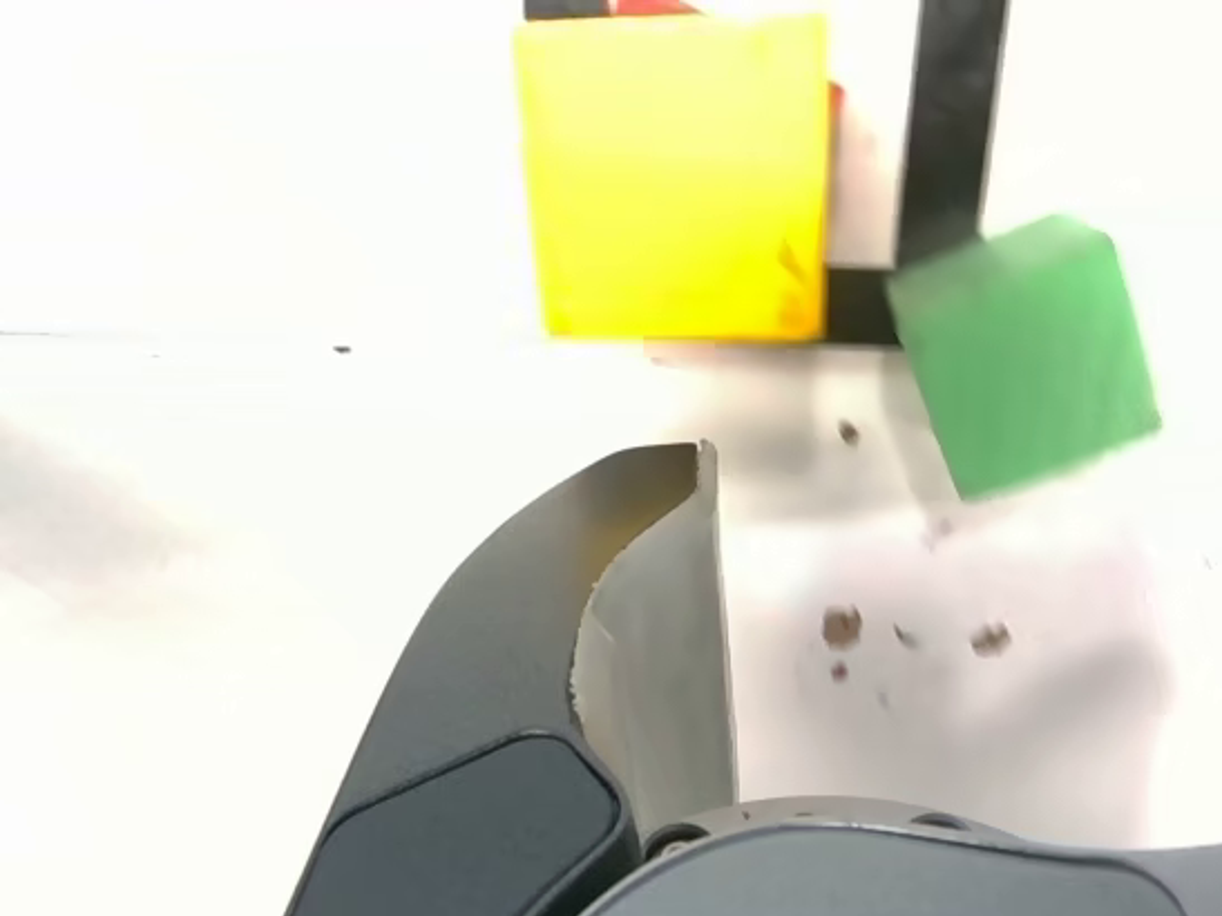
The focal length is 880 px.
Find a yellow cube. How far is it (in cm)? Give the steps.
Position in the image: (673, 175)
Edges: (523, 172), (834, 172)
Apparent span = 834 - 523 = 311 px
True span ≈ 4.1 cm
Distance = focal length * true span / apparent span = 880 * 4.1 / 311 = 11.6 cm
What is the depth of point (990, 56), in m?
0.172
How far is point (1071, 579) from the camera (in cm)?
22.3
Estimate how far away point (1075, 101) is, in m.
0.174
